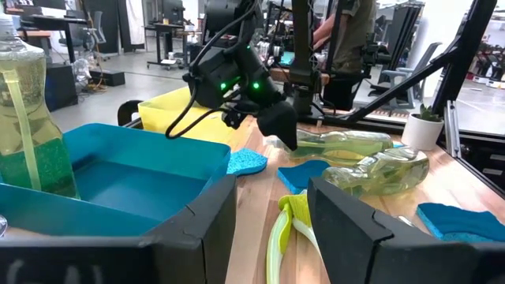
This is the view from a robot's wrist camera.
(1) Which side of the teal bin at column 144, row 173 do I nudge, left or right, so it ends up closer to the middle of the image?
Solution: left
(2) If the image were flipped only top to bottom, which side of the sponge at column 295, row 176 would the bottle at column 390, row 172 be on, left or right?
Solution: right
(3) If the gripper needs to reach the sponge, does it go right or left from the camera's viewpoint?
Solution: right
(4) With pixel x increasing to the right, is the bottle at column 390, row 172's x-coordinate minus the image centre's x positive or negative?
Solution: positive
